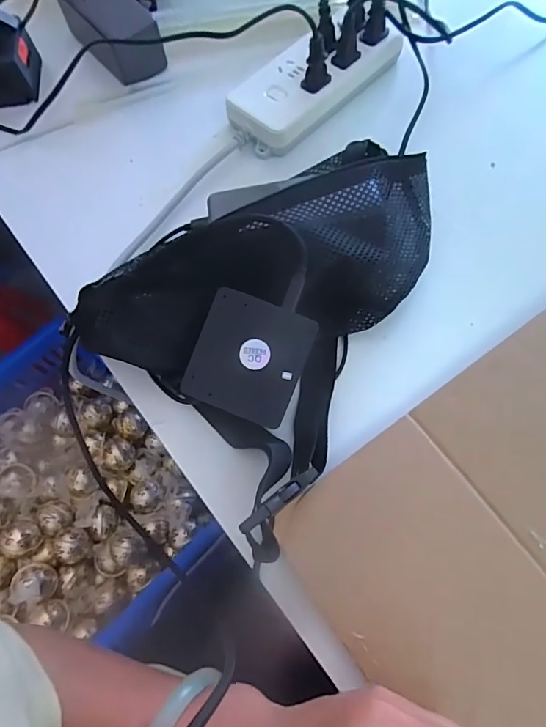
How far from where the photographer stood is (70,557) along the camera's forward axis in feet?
2.291

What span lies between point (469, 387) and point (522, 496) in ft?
0.261

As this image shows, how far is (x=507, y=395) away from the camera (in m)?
0.322

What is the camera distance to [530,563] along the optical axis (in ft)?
0.924

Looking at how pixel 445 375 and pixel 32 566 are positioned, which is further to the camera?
pixel 32 566

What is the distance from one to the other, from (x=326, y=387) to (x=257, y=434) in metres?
0.061

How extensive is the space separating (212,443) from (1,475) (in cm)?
57.4

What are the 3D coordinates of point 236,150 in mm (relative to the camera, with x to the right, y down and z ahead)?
(-35, -208, 437)

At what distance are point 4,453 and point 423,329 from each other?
2.437 feet

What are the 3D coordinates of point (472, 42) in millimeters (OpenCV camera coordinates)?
(226, -365, 509)

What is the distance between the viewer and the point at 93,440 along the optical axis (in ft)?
2.571

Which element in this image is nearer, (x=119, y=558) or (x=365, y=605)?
(x=365, y=605)

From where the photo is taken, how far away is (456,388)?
327 mm

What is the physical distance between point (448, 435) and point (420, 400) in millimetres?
31

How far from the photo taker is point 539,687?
0.260 m

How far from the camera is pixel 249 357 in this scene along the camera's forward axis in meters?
0.299

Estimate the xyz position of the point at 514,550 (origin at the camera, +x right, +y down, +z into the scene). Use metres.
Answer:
(0.153, 0.119, 0.284)

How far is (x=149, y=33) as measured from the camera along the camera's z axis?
17.98 inches

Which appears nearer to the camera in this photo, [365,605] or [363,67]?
[365,605]

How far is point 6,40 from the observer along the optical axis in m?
0.470

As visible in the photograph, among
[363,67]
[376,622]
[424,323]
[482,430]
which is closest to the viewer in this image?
[376,622]

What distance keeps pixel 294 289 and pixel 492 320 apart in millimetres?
166

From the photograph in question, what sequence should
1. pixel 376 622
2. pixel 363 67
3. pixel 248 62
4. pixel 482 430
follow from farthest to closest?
pixel 248 62, pixel 363 67, pixel 482 430, pixel 376 622
